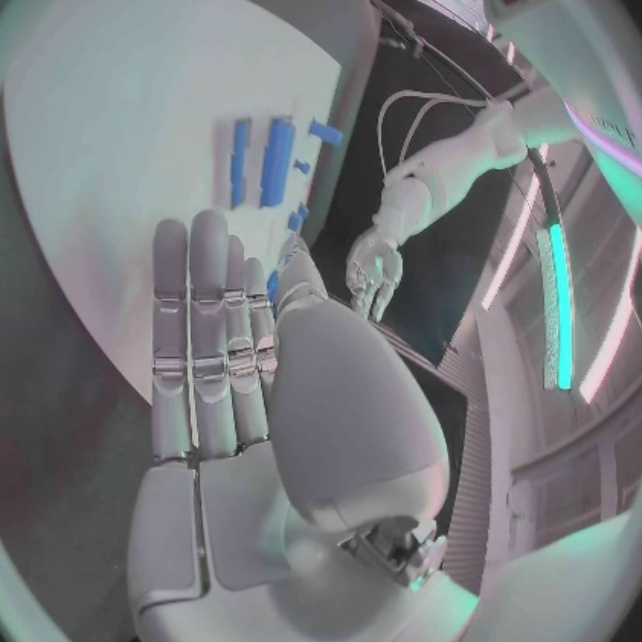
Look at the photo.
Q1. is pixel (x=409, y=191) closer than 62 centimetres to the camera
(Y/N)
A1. Y

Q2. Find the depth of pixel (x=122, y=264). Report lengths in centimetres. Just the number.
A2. 6.9

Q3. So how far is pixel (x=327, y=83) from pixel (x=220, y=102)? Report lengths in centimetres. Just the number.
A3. 21.5

